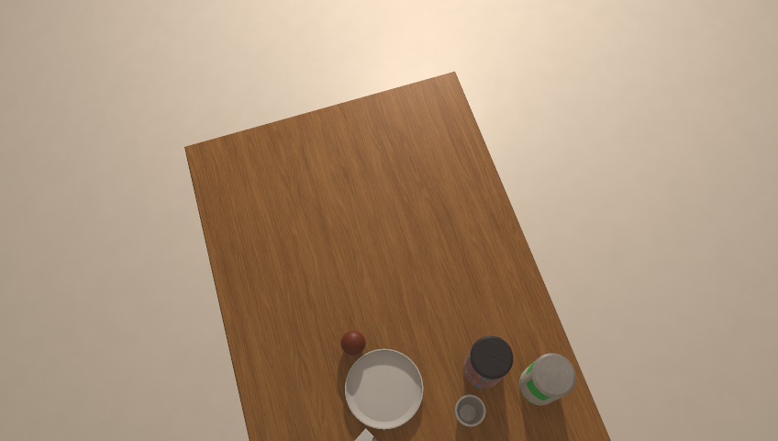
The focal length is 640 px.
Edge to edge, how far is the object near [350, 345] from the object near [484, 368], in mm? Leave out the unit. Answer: 169
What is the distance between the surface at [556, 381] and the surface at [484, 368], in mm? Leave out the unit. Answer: 108
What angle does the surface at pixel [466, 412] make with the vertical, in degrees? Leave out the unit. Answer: 89
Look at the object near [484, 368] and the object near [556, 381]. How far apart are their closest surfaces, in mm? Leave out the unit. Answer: 30
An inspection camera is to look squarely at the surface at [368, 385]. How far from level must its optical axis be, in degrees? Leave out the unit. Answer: 90
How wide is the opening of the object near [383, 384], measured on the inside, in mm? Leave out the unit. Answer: 126
